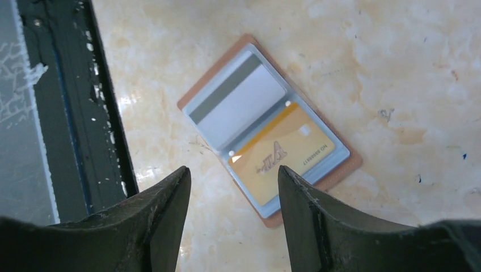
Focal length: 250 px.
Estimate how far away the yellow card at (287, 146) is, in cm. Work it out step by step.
Real size: about 8.4 cm
Opposite edges: (242, 182), (316, 124)
Size in the image = sqrt((316 - 242)^2 + (182 - 124)^2) = 94 px
Depth = focal length * real size / size in the image = 250 * 8.4 / 94 = 22.3 cm
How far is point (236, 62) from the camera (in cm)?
22.8
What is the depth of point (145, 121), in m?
0.284
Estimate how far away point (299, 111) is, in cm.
21.4
